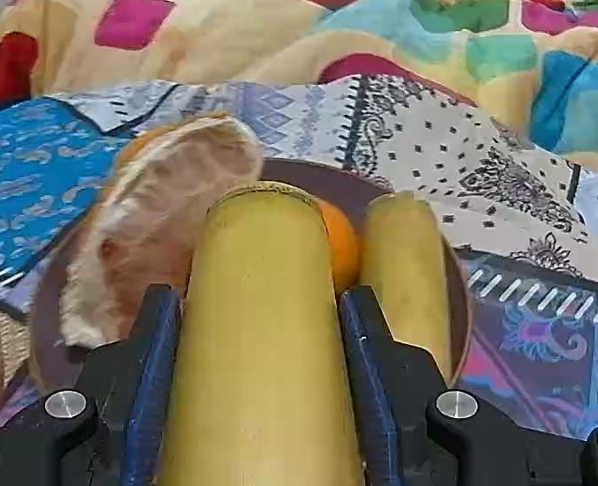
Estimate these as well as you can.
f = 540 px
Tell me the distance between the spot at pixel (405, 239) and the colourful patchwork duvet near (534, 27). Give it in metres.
0.460 meters
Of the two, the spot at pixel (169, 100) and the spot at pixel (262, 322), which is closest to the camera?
The spot at pixel (262, 322)
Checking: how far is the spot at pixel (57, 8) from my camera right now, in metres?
0.631 meters
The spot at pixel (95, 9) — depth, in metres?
0.600 meters
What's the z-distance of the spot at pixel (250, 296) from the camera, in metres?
0.108 meters
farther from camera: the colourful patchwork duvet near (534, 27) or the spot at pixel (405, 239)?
The colourful patchwork duvet near (534, 27)
